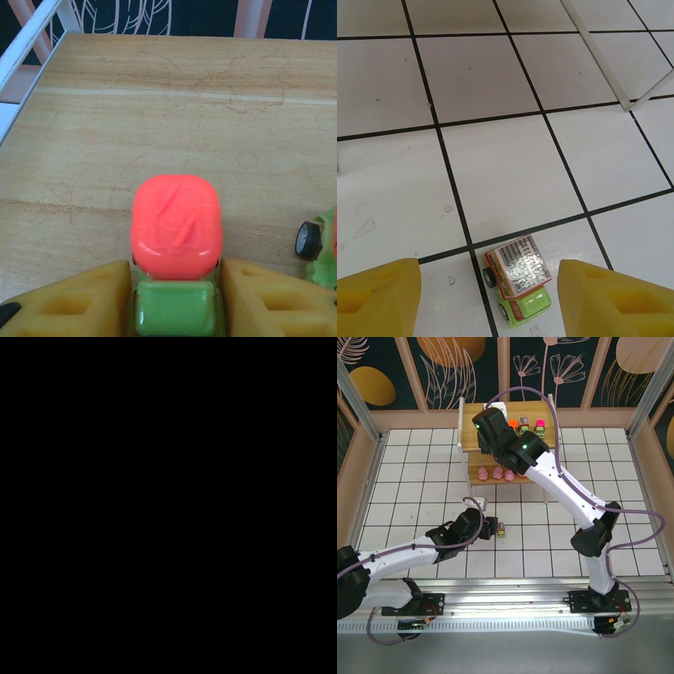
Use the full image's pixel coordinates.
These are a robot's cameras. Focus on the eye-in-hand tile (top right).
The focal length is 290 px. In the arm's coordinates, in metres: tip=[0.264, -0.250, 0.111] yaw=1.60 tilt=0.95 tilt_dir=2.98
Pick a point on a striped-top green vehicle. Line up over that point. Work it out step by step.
Striped-top green vehicle: at (519, 279)
Where the gripper would land: (445, 292)
Gap right in the image ≈ 0.036 m
Gap up in the image ≈ 0.006 m
Image right, in the arm's axes = (cos(yaw), sin(yaw)) = (cos(1.60), sin(1.60)) = (-0.029, 1.000)
Image up, in the arm's axes = (-sin(yaw), cos(yaw)) = (-1.000, -0.029)
Move = gap right * image right + gap up * image up = 0.036 * (-0.029, 1.000) + 0.006 * (-1.000, -0.029) = (-0.007, 0.036) m
Goal = tip + move = (0.264, -0.250) + (-0.007, 0.036) = (0.257, -0.214) m
Distance to move = sqrt((-0.007)^2 + 0.036^2) = 0.037 m
Lined up already (within 0.02 m)? 0.037 >= 0.02, so no
